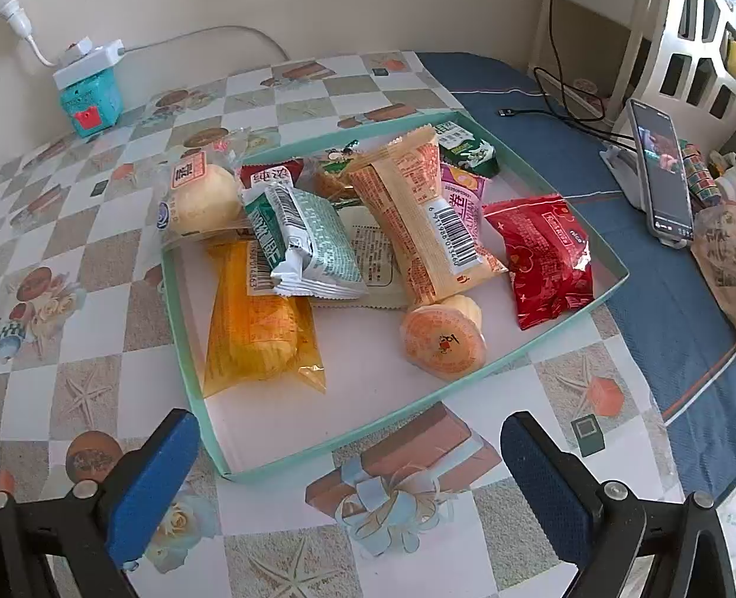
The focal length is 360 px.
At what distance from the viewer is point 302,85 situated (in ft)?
1.377

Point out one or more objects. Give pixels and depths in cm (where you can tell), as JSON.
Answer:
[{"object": "yellow pack", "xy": [255, 321], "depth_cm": 17.5}, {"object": "blue cloth", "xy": [666, 315]}, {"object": "round orange cup", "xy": [444, 344], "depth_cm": 19.0}, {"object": "long orange pack", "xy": [421, 220], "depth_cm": 18.7}, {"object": "green pack", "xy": [305, 244], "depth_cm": 18.0}, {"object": "phone", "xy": [663, 173]}]

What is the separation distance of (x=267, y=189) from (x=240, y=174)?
0.285 feet

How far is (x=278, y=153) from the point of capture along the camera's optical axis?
28.2 cm

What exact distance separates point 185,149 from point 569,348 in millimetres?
406

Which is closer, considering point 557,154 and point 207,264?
point 207,264

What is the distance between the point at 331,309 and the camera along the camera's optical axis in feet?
0.747

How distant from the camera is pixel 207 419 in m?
0.169

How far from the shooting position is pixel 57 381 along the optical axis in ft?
0.620

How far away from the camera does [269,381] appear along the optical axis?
20.0cm

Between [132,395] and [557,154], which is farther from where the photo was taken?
[557,154]

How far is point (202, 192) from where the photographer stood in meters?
0.202

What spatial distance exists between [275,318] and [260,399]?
51mm

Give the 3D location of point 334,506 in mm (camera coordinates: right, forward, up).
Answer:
(-16, 163, -106)

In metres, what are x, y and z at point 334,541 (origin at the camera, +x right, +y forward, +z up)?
(-0.015, 0.152, -0.121)

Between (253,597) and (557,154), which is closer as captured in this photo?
(253,597)

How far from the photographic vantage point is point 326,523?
15.8cm

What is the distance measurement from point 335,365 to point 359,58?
0.473 m
